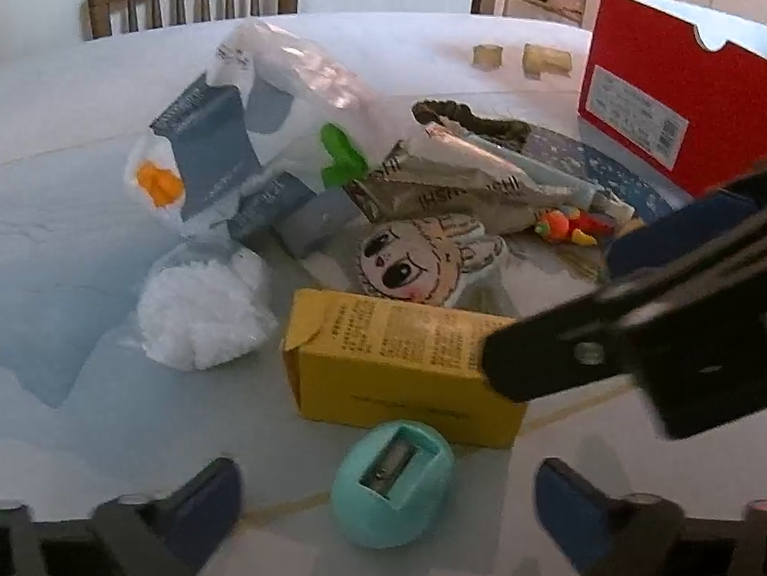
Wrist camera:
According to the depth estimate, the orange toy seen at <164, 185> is 23.4 centimetres from the camera.
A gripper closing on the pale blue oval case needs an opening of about 3.0 centimetres.
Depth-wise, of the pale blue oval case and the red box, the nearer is the pale blue oval case.
